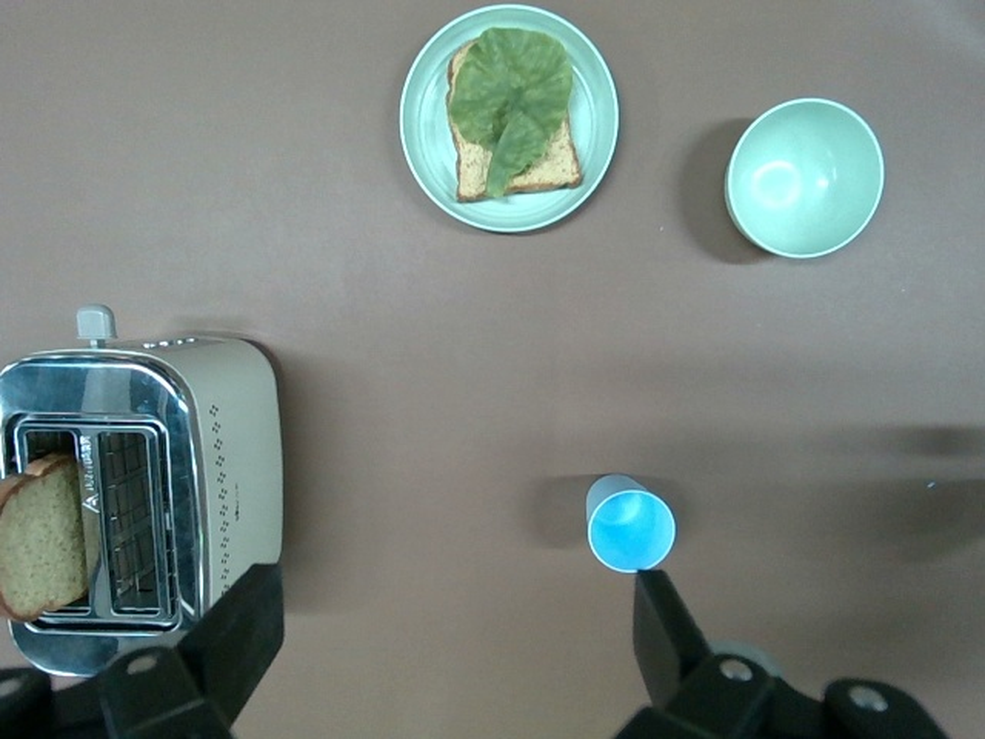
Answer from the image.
Split the photo with one vertical cut so the toaster and the light-blue cup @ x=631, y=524 land in different parts: is the toaster in the left or right part? Left
Suppose a half-photo thumbnail must exclude the toaster. Which half, left or right, should it show? Right
